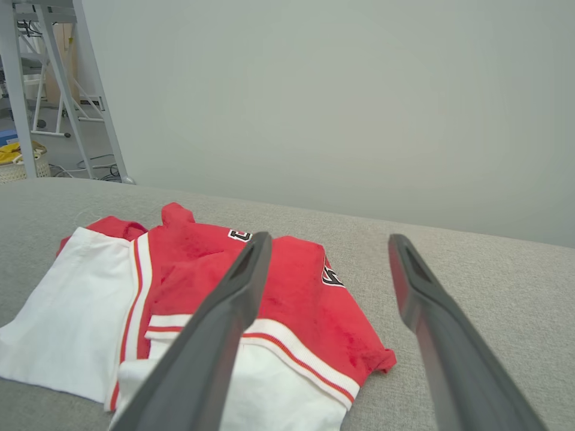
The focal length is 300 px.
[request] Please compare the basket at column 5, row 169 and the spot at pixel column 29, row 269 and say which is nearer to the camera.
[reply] For the basket at column 5, row 169 versus the spot at pixel column 29, row 269, closer to the camera is the spot at pixel column 29, row 269.
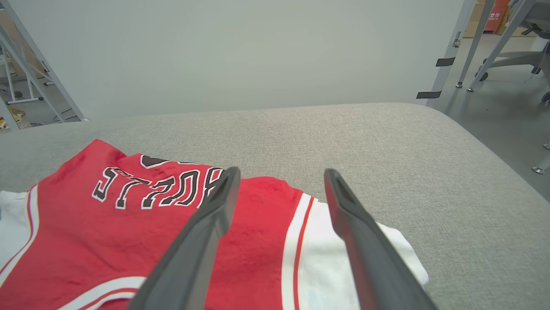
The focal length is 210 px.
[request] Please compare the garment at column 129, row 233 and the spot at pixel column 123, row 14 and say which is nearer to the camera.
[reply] For the garment at column 129, row 233 versus the spot at pixel column 123, row 14, closer to the camera is the garment at column 129, row 233.
